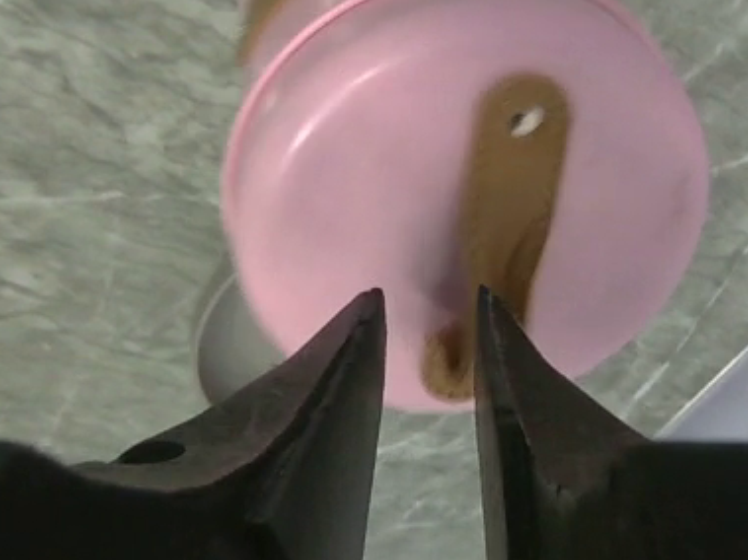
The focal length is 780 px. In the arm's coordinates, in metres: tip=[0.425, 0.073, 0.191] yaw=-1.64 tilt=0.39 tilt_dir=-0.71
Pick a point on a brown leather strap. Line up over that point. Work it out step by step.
Brown leather strap: at (516, 152)
Where the gripper would land: (411, 259)
Error right in the picture ≈ 0.022 m
Error up in the picture ≈ 0.023 m
Picture right, in the arm's axes = (cos(yaw), sin(yaw)) = (cos(-1.64), sin(-1.64)) = (-0.069, -0.998)
Picture up, in the arm's axes = (-sin(yaw), cos(yaw)) = (0.998, -0.069)
Move = error right × picture right + error up × picture up = 0.022 × (-0.069, -0.998) + 0.023 × (0.998, -0.069) = (0.021, -0.024) m
Target = tip + move = (0.425, 0.073) + (0.021, -0.024) = (0.446, 0.049) m
Length of the move = √(0.021² + (-0.024)²) = 0.032 m
Already lined up (within 0.02 m)? 0.032 ≥ 0.02, so no
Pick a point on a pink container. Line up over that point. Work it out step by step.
Pink container: at (385, 44)
Where the gripper would land: (411, 259)
Error right in the picture ≈ -0.002 m
Error up in the picture ≈ 0.045 m
Picture right, in the arm's axes = (cos(yaw), sin(yaw)) = (cos(-1.64), sin(-1.64)) = (-0.069, -0.998)
Picture up, in the arm's axes = (-sin(yaw), cos(yaw)) = (0.998, -0.069)
Move = error right × picture right + error up × picture up = -0.002 × (-0.069, -0.998) + 0.045 × (0.998, -0.069) = (0.045, -0.001) m
Target = tip + move = (0.425, 0.073) + (0.045, -0.001) = (0.470, 0.072) m
Length of the move = √(0.045² + (-0.001)²) = 0.045 m
Already lined up (within 0.02 m)? 0.045 ≥ 0.02, so no
